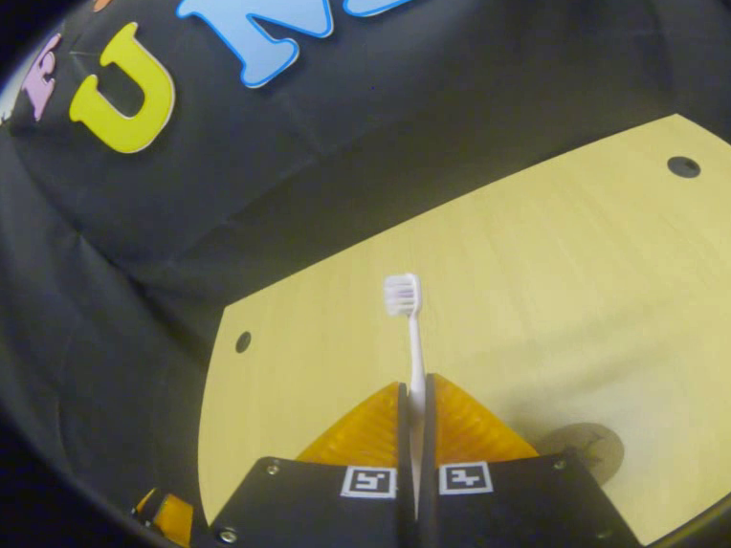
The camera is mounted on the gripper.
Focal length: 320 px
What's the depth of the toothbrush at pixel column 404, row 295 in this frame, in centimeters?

Around 15.9 centimeters.

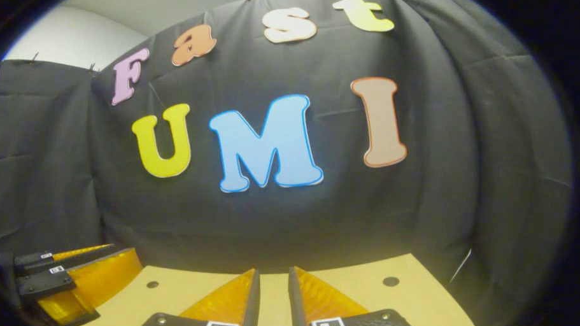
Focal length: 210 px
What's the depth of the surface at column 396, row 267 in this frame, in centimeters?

Around 55.0 centimeters.

